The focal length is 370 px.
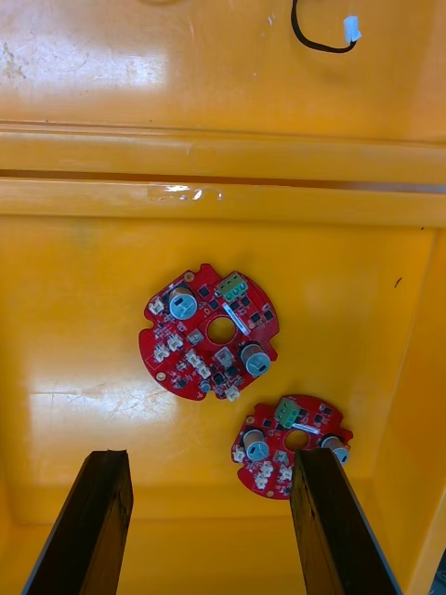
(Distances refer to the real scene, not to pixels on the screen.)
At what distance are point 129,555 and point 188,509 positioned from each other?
0.058 metres

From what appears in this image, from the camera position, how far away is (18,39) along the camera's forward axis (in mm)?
183

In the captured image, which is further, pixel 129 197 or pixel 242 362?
pixel 242 362

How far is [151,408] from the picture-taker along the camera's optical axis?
0.267 meters

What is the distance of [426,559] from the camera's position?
0.820ft

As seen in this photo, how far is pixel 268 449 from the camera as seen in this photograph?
0.844 feet

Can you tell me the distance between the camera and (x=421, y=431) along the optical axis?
0.811 feet

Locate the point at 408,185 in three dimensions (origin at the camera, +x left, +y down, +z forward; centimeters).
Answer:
(-8.4, -4.4, 15.6)

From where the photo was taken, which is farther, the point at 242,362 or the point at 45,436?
the point at 45,436

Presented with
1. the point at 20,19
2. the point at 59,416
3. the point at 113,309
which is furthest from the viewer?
the point at 59,416

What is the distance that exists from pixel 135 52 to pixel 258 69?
0.065m

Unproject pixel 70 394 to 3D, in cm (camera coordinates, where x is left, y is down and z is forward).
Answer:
(10.3, 7.6, 26.0)

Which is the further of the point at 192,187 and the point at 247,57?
the point at 247,57

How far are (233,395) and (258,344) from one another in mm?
39

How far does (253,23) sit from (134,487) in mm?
329

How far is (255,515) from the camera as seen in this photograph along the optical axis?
0.316 m

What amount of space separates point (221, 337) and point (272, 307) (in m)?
0.040

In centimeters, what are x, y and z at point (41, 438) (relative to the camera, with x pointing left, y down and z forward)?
(13.0, 11.3, 27.2)

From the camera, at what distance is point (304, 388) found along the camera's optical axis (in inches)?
10.59

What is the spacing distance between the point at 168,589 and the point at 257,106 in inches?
13.75

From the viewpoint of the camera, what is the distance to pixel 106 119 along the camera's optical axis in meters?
0.198

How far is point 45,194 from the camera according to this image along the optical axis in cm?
14.9

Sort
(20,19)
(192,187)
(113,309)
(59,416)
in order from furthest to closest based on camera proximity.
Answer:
(59,416) → (113,309) → (20,19) → (192,187)
